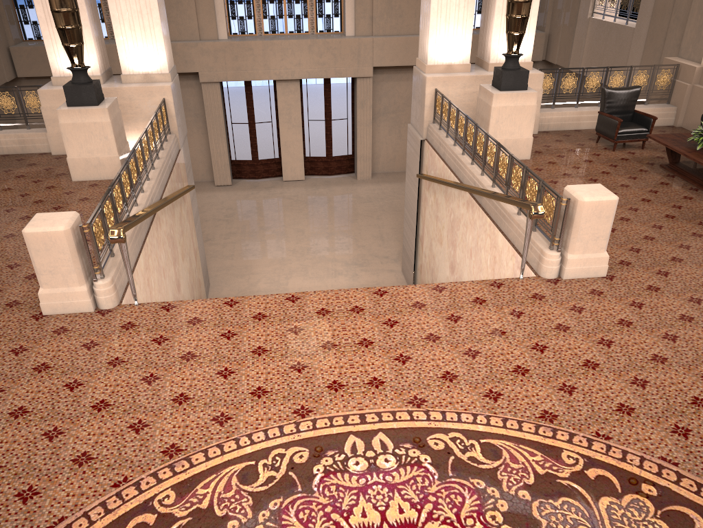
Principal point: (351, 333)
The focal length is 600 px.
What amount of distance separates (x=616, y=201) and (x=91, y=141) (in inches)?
262

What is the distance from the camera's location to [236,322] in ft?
17.4

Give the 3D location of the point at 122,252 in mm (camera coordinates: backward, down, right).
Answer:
(-5253, -701, -1988)

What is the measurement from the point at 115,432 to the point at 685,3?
39.1 feet

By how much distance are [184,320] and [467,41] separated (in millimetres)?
7039

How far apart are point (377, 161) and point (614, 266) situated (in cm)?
1244

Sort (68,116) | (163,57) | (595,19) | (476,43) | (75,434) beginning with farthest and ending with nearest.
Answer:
(476,43), (595,19), (163,57), (68,116), (75,434)

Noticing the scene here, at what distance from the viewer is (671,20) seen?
1112 cm

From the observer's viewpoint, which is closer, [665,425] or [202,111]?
[665,425]

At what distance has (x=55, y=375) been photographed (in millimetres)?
4684

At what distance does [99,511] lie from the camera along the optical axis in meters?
3.57

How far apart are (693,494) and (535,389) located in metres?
1.23

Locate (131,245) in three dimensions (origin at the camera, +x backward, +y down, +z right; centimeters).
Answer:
(-621, -90, -226)

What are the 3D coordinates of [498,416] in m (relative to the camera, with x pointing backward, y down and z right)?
(-4.24, 0.58, 1.03)

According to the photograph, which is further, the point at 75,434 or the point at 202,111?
the point at 202,111

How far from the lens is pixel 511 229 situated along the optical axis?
21.7 ft

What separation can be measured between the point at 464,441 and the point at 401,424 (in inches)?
17.3

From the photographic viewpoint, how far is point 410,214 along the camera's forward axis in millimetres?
11209

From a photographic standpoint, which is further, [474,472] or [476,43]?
[476,43]

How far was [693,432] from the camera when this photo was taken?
13.4ft

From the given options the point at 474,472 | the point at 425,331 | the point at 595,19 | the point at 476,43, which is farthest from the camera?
the point at 476,43

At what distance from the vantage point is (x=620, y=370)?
467 cm

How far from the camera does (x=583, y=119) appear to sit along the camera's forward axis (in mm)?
10391
